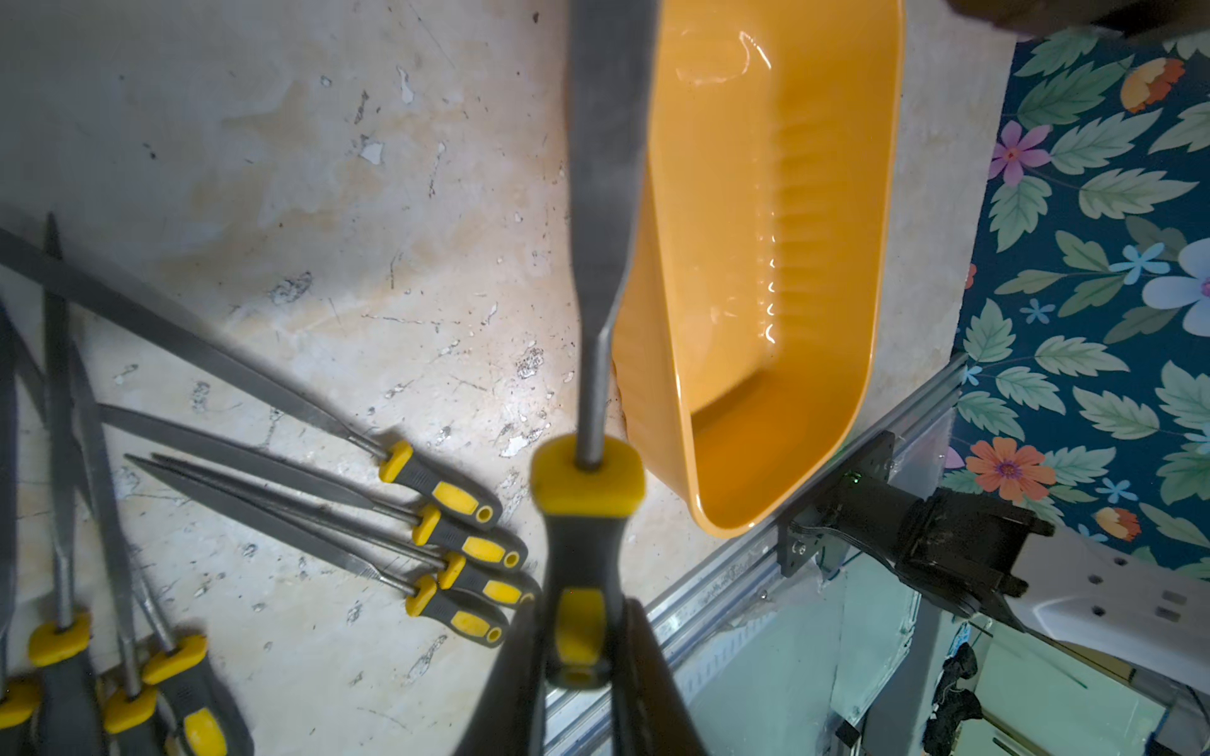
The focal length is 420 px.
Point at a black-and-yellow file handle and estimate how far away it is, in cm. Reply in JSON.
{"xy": [464, 499], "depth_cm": 19.0}
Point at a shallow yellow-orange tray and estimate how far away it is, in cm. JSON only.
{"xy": [750, 305], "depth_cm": 27.9}
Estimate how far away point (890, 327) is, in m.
0.42
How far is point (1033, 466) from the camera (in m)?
0.56
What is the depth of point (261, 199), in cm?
13.8
